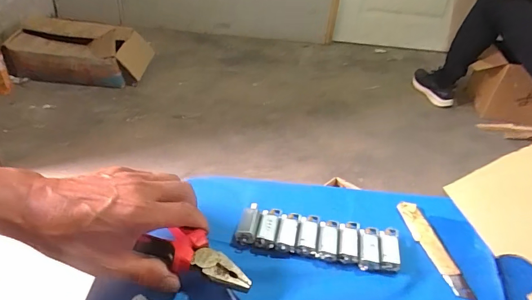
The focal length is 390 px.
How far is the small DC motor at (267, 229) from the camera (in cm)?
39.5
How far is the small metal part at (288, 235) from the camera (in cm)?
39.5
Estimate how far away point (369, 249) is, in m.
0.382
